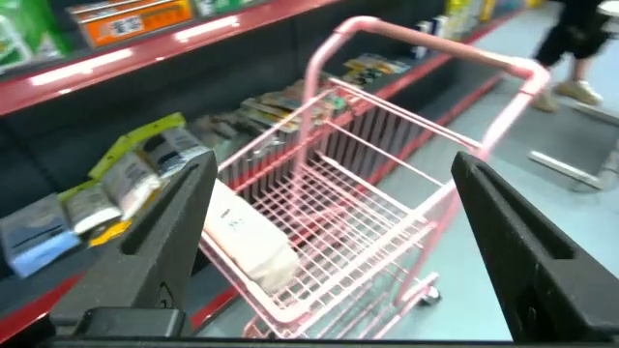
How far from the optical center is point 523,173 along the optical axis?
149.9cm

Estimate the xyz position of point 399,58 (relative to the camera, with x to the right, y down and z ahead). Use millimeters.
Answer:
(411, -500, 1384)

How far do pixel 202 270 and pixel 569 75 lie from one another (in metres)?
2.347

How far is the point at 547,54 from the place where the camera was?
1.833m

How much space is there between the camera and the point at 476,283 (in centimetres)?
116.4

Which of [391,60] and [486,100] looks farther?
[486,100]

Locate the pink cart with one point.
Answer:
(436,53)

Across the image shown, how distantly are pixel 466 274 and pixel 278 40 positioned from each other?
1.089 metres

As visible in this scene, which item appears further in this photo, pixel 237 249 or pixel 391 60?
pixel 391 60

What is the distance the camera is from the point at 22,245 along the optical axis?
28.91 inches

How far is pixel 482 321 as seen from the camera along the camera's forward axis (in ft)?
3.523

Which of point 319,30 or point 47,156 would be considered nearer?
point 47,156

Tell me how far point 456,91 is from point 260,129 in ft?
4.399

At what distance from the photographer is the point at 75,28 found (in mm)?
548

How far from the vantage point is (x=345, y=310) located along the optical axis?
1078mm

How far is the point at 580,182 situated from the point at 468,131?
543mm

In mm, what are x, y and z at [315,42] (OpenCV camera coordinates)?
(41, -505, 1227)

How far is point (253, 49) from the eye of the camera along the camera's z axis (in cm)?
105.4
